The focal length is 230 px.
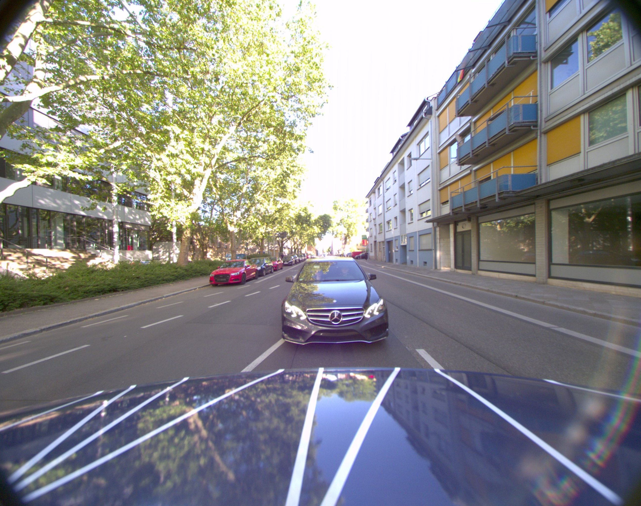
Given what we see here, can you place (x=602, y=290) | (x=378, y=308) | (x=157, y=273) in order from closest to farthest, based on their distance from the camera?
(x=378, y=308) < (x=602, y=290) < (x=157, y=273)

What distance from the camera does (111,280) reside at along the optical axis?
10.1 m

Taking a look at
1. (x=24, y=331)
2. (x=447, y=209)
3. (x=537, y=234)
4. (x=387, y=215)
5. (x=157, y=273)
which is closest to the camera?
(x=24, y=331)

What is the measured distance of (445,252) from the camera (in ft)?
55.3

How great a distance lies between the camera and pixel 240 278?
481 inches

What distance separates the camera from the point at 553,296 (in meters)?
7.43

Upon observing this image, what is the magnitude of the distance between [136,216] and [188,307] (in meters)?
25.2

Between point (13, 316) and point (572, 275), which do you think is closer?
point (13, 316)

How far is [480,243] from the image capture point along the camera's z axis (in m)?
12.7

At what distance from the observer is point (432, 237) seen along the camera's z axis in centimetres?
1822

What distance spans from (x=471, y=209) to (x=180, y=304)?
1374 cm

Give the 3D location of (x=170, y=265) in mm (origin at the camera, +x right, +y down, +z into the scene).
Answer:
(-10150, 665, 15083)

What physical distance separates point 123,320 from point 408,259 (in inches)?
887

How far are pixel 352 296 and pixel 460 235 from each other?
13.4m

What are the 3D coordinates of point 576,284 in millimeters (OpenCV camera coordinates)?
(8892, 991, 7863)

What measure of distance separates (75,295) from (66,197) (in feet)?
57.8

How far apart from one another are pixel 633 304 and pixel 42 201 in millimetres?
32229

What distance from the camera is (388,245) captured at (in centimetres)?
3202

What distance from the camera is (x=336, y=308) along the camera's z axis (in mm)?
3546

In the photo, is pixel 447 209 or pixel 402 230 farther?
pixel 402 230

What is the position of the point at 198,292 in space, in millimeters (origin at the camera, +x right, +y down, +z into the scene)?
(-6166, 1854, 11297)

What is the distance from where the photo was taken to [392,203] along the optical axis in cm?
2894

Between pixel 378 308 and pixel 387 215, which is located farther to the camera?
pixel 387 215
